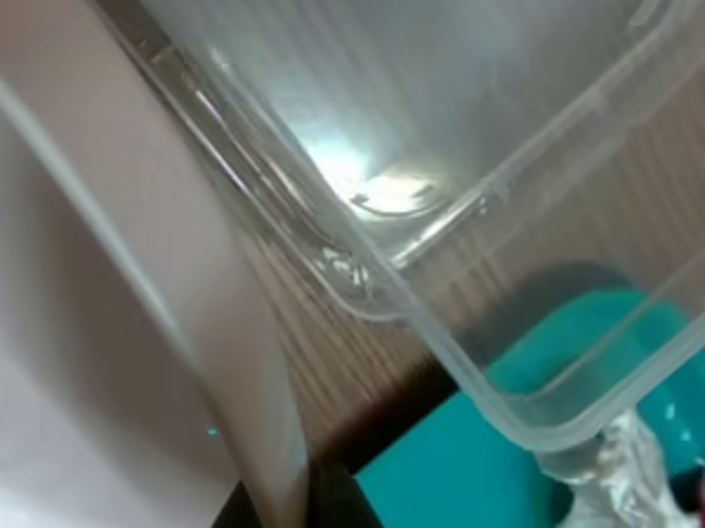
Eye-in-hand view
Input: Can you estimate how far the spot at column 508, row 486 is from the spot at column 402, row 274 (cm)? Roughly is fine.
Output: 11
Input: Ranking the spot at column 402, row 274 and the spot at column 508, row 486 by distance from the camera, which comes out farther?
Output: spot at column 508, row 486
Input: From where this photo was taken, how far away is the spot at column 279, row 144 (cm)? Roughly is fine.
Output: 24
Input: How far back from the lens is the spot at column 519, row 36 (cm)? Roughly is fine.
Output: 26
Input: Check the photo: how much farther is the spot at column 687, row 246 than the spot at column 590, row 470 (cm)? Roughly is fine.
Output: 5
